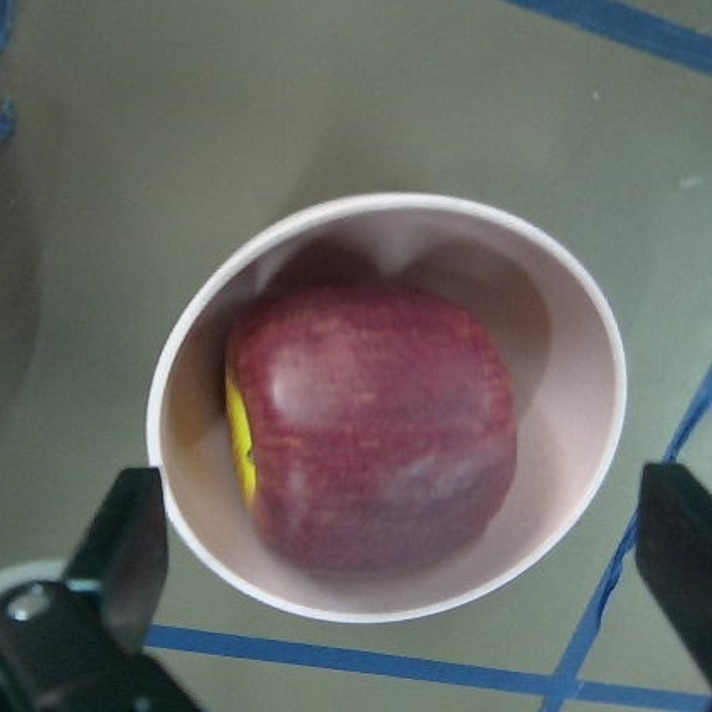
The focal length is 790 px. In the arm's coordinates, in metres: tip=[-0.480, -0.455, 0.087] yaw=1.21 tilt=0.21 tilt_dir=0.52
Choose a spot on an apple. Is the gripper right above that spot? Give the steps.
Apple: at (371, 404)
Going straight down, the gripper lands at: (380, 447)
Error right in the image ~ -0.001 m
Error up in the image ~ 0.009 m
Image right, in the arm's axes = (cos(yaw), sin(yaw)) = (cos(1.21), sin(1.21)) = (0.353, 0.936)
Image up, in the arm's axes = (-sin(yaw), cos(yaw)) = (-0.936, 0.353)
Move = error right * image right + error up * image up = -0.001 * (0.353, 0.936) + 0.009 * (-0.936, 0.353) = (-0.009, 0.002) m
Goal = tip + move = (-0.480, -0.455) + (-0.009, 0.002) = (-0.489, -0.453) m
Length of the move = sqrt((-0.009)**2 + 0.002**2) = 0.009 m
Lined up (within 0.02 m)? 0.009 < 0.02, so yes
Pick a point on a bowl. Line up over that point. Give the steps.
Bowl: at (472, 253)
Going straight down, the gripper lands at: (380, 447)
Error right in the image ~ 0.034 m
Error up in the image ~ 0.032 m
Image right, in the arm's axes = (cos(yaw), sin(yaw)) = (cos(1.21), sin(1.21)) = (0.353, 0.936)
Image up, in the arm's axes = (-sin(yaw), cos(yaw)) = (-0.936, 0.353)
Move = error right * image right + error up * image up = 0.034 * (0.353, 0.936) + 0.032 * (-0.936, 0.353) = (-0.018, 0.043) m
Goal = tip + move = (-0.480, -0.455) + (-0.018, 0.043) = (-0.498, -0.412) m
Length of the move = sqrt((-0.018)**2 + 0.043**2) = 0.047 m
Lined up to begin with (within 0.02 m)? 0.047 >= 0.02, so no
